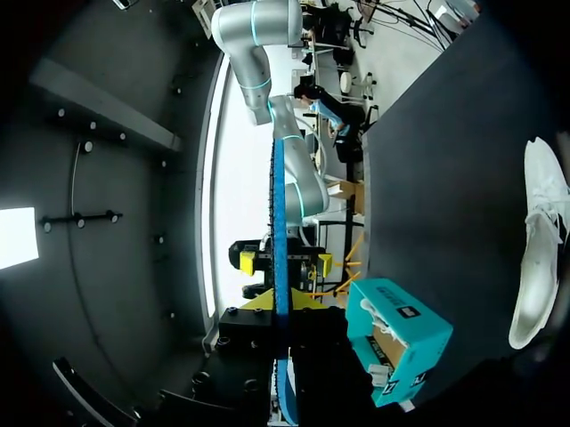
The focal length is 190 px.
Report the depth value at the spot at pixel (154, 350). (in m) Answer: about 2.020 m
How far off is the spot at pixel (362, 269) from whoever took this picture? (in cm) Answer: about 88.2 cm
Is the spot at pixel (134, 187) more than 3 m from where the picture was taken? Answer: no
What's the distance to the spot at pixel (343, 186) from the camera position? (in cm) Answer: about 243.5 cm
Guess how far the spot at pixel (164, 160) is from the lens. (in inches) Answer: about 106.9 in
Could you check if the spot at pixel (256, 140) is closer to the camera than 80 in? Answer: no
